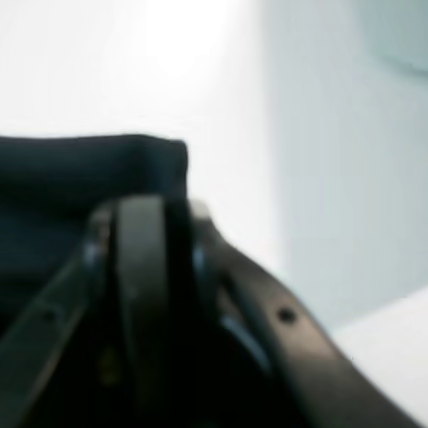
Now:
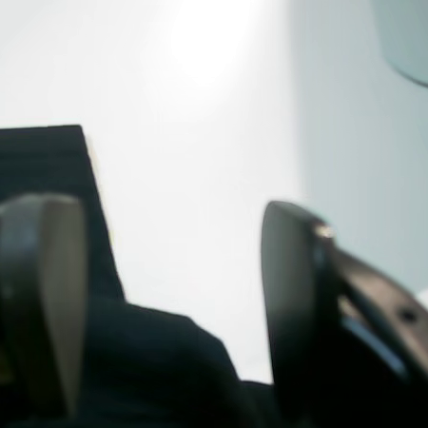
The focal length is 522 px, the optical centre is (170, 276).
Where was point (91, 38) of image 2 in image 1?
[53, 25]
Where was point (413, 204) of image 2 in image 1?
[399, 201]
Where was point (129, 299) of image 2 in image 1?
hidden
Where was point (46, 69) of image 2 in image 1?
[2, 59]
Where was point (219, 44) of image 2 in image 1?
[192, 30]
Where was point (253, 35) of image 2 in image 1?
[229, 21]
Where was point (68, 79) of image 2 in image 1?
[26, 70]
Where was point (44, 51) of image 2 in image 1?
[0, 40]
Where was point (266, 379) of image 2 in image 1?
hidden
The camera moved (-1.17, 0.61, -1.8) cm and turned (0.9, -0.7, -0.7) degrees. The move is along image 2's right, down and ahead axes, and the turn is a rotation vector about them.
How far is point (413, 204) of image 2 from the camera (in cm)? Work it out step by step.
Match in image 1: (399, 201)
Lens distortion: small
Without the rotation = (399, 201) rotated by (-0.9, 0.7, 0.7) degrees = (407, 212)
Shift in y = 212 - 204 = 8 px, too small to triangulate
Depth ≈ 28.1 cm
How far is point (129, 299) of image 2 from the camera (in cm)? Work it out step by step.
Match in image 1: hidden, so can't triangulate
Depth ≈ 21.6 cm
